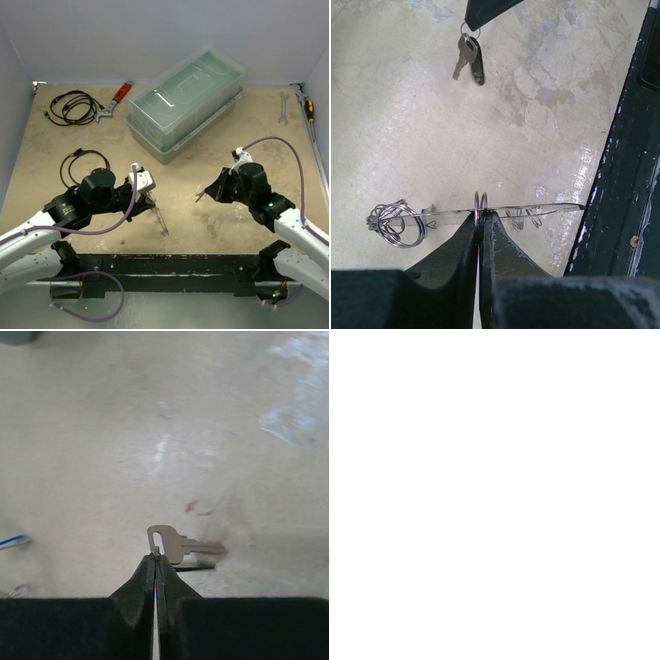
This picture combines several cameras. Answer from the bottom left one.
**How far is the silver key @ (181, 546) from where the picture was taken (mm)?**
193mm

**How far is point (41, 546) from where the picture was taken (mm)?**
273mm

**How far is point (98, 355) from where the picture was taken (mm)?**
214mm

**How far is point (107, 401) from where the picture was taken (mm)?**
216mm

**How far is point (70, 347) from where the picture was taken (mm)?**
225mm

